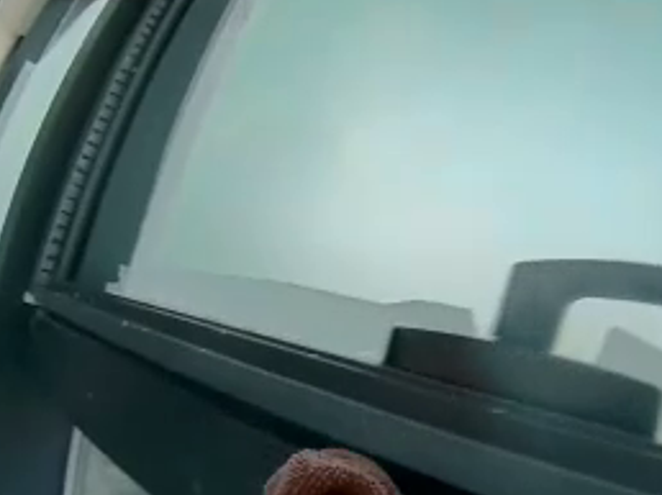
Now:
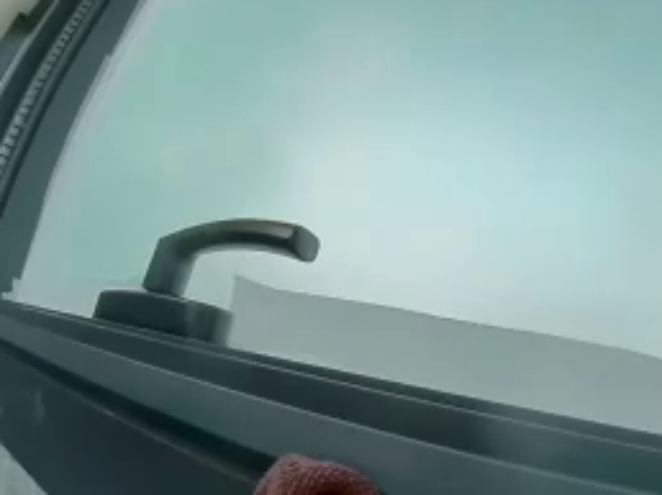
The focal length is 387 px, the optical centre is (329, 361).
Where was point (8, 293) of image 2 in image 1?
[114, 285]
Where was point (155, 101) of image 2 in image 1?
[349, 53]
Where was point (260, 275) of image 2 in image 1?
[642, 332]
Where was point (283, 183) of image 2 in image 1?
[650, 208]
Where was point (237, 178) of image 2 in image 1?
[565, 182]
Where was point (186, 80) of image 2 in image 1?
[403, 32]
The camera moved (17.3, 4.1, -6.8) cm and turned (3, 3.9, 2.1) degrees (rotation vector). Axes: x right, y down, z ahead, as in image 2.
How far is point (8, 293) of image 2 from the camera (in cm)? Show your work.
Match in image 1: (114, 285)
Lens distortion: too large to triangulate
Estimated depth ≈ 42.3 cm
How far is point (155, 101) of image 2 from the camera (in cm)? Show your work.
Match in image 1: (349, 53)
Lens distortion: too large to triangulate
Estimated depth ≈ 34.5 cm
